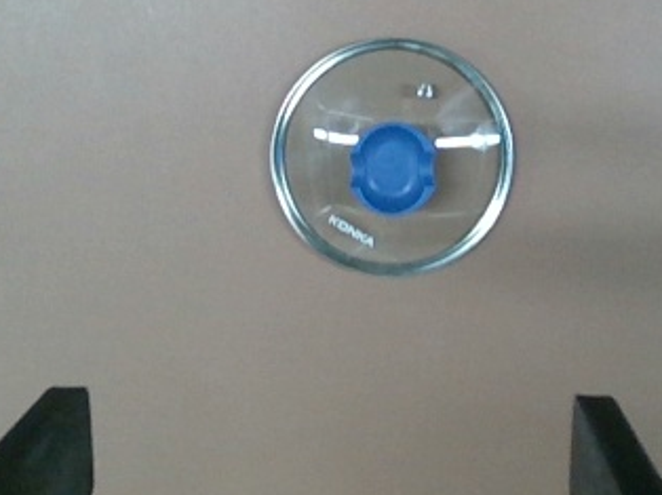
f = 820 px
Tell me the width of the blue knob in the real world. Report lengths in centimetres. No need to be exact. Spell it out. Five centimetres.
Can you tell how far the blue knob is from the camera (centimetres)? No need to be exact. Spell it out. Fifty-three centimetres.
